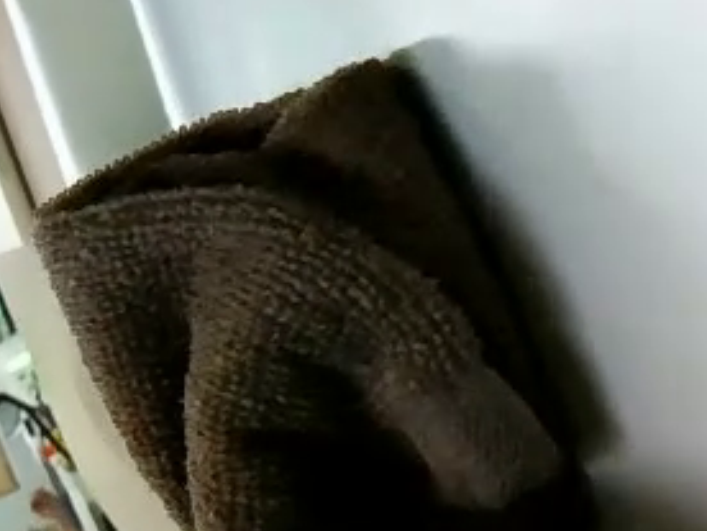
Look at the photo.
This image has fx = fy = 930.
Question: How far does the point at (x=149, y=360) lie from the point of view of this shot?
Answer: Around 12.4 cm.

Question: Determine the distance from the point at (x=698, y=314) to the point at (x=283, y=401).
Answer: Around 5.0 cm.

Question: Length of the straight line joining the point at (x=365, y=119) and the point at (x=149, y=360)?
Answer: Around 4.3 cm.

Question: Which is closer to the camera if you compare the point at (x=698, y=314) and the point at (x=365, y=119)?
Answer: The point at (x=698, y=314).

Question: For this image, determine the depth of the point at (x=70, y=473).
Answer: Around 229.2 cm.

